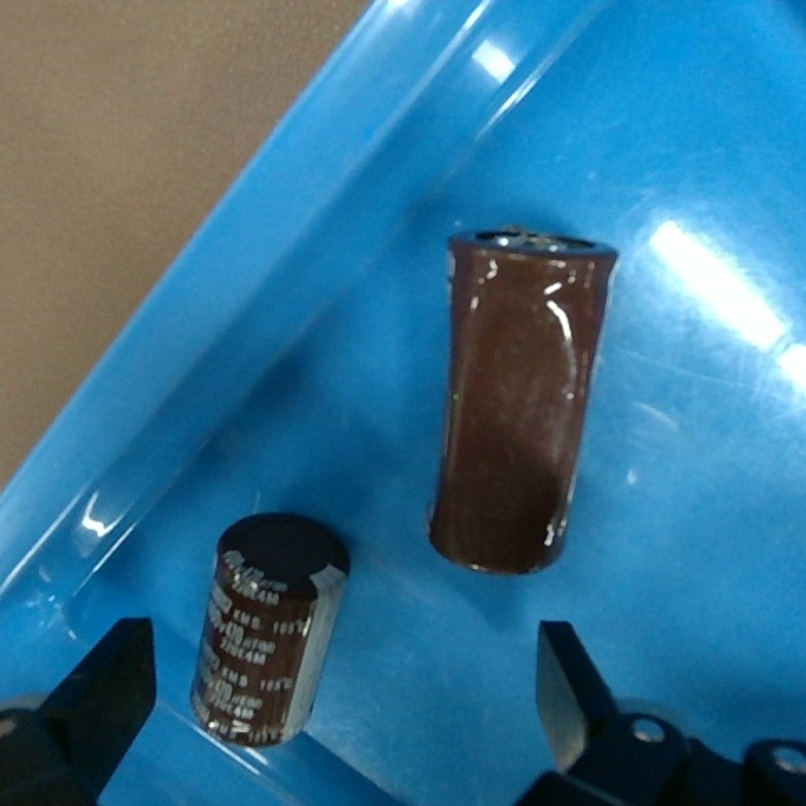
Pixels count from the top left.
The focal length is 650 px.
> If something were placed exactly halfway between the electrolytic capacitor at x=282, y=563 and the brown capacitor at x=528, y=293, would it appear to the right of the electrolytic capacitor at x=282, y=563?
Yes.
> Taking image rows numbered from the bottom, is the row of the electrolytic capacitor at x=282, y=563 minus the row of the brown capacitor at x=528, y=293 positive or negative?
Negative.
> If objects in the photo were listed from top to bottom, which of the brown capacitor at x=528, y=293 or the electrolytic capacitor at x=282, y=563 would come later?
The electrolytic capacitor.
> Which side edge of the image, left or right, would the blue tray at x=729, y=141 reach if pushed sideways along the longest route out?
Left.
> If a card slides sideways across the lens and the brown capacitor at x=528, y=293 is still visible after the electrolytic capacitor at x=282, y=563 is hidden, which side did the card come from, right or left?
Left.
